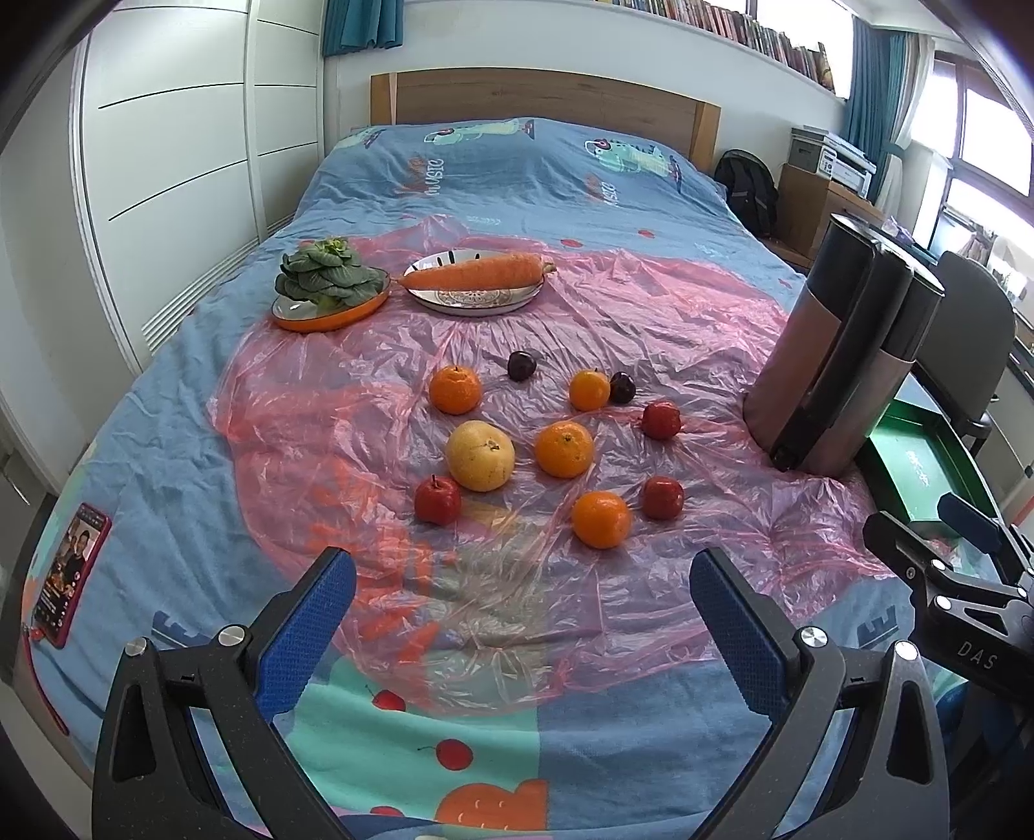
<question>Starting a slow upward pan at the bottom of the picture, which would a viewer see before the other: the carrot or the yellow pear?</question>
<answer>The yellow pear.</answer>
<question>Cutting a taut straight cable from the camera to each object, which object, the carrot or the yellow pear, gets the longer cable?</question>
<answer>The carrot.</answer>
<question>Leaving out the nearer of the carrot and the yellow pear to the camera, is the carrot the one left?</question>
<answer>Yes.</answer>
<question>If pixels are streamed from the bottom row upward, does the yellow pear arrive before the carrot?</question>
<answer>Yes.</answer>
